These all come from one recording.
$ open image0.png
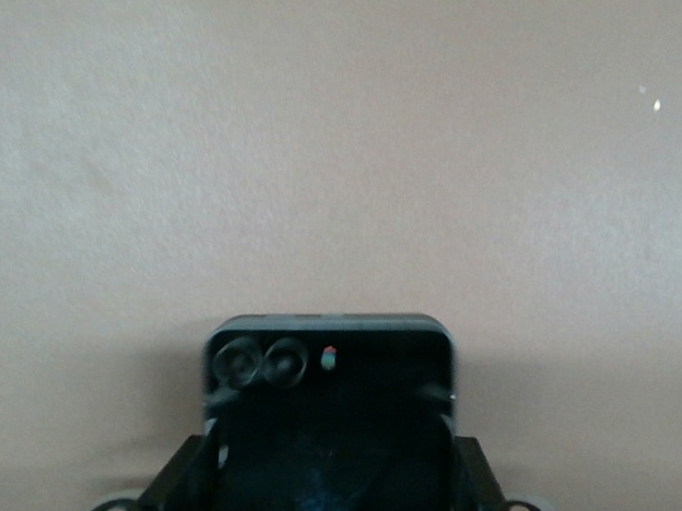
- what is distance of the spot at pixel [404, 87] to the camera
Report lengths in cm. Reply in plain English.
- Looks like 17.3 centimetres.
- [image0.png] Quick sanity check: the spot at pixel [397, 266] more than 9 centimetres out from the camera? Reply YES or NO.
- YES.
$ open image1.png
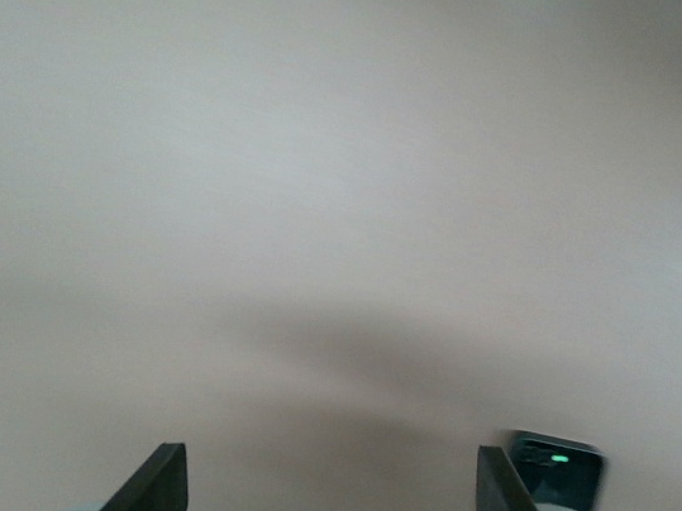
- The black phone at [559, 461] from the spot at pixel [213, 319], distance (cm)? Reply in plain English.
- My estimate is 27.1 centimetres.
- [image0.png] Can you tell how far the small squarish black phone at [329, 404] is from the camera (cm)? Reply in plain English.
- 12.9 centimetres, roughly.
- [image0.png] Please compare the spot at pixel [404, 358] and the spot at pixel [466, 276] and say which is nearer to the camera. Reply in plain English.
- The nearer one is the spot at pixel [404, 358].
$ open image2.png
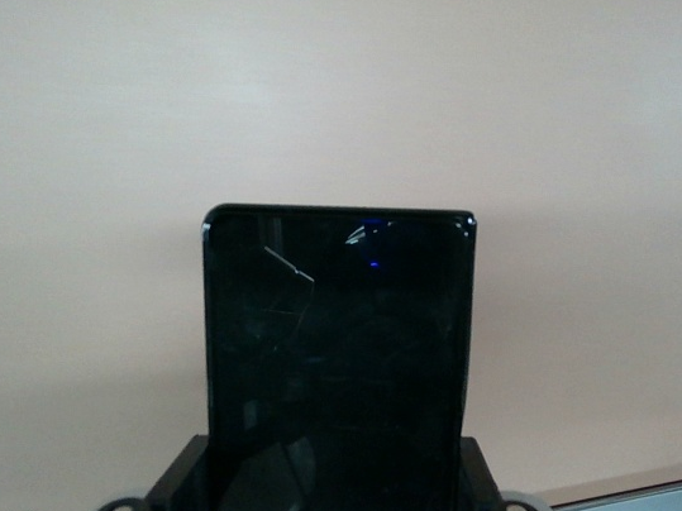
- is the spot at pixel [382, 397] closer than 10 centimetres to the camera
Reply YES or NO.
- NO.
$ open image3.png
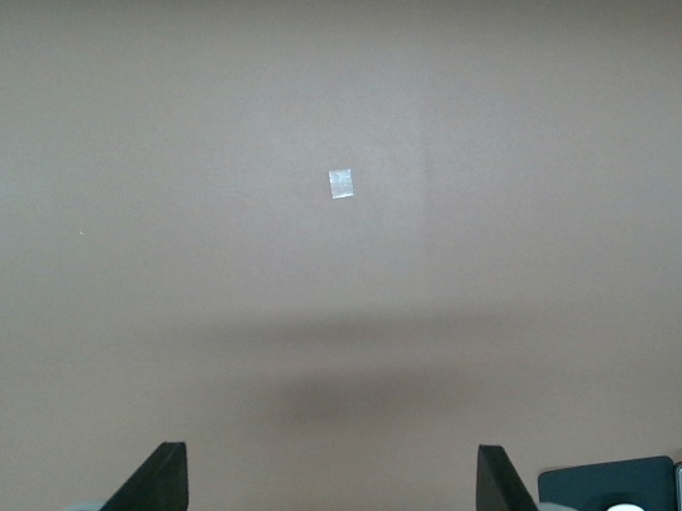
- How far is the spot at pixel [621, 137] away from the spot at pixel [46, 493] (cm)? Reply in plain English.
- About 77.5 centimetres, straight-line.
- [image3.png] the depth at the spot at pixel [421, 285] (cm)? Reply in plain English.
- Looks like 54.8 centimetres.
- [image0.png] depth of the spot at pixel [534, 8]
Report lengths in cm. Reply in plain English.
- It's about 18.4 centimetres away.
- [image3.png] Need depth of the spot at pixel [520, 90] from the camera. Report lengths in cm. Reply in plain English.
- It's roughly 53.1 centimetres from the lens.
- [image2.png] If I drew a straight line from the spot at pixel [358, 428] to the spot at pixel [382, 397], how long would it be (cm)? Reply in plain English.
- approx 1.1 centimetres
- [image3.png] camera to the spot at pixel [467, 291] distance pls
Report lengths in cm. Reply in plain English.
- It's about 54.6 centimetres away.
